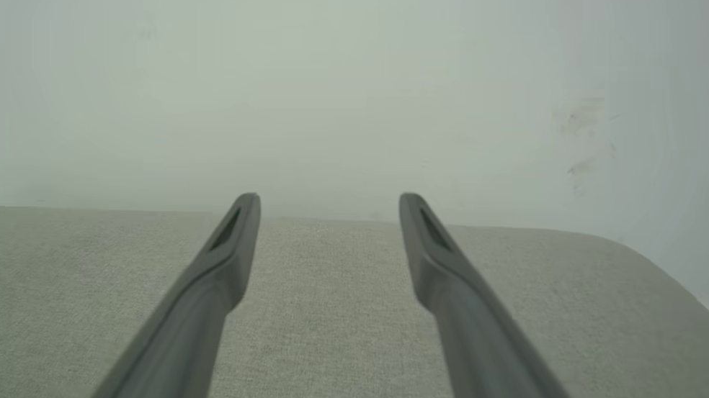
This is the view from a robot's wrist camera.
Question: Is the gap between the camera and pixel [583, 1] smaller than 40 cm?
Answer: No

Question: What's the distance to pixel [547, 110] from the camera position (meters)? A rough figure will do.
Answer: Roughly 0.58 m

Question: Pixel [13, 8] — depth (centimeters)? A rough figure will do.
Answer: Roughly 54 cm

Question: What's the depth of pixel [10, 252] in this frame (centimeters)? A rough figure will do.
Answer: Roughly 37 cm

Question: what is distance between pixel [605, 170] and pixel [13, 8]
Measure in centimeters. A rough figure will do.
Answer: Roughly 107 cm

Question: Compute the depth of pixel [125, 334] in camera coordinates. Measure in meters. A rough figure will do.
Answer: Roughly 0.28 m

